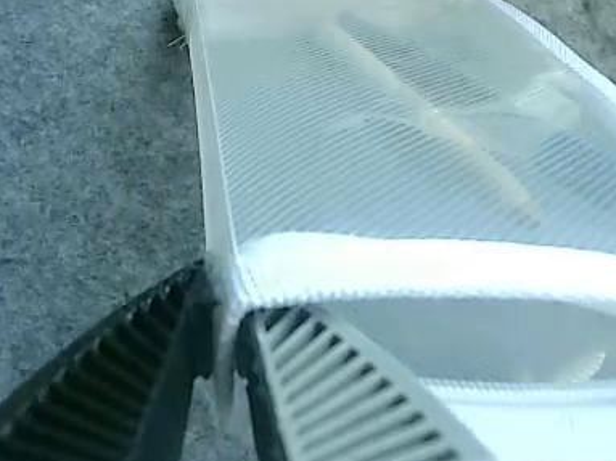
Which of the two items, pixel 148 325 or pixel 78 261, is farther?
pixel 78 261

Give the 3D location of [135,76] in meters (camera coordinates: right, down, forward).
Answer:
(-0.071, -0.064, 0.293)

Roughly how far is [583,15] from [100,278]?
9.53 inches

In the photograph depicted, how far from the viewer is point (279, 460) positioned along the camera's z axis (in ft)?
0.307

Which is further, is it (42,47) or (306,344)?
(42,47)

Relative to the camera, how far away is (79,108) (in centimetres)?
28.7

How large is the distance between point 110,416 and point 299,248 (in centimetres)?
4.5

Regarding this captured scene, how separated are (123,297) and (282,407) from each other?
195 millimetres

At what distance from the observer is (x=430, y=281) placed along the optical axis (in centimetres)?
12.5

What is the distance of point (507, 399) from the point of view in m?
0.146

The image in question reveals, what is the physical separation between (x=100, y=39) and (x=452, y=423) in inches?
9.76

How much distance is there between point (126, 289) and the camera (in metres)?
0.280

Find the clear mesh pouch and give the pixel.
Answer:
(423, 146)

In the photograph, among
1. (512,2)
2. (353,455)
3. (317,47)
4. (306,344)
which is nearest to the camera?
(353,455)

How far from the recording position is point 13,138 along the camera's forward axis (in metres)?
0.281

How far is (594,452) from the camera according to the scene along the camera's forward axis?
145mm

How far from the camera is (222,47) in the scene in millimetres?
262

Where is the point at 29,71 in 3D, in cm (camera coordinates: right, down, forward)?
(-11.4, -6.5, 28.6)
